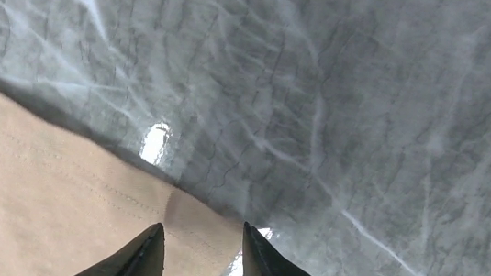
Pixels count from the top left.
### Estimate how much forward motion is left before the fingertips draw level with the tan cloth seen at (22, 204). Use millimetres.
Approx. 18 millimetres

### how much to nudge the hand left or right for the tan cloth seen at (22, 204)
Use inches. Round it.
Left: 3 inches

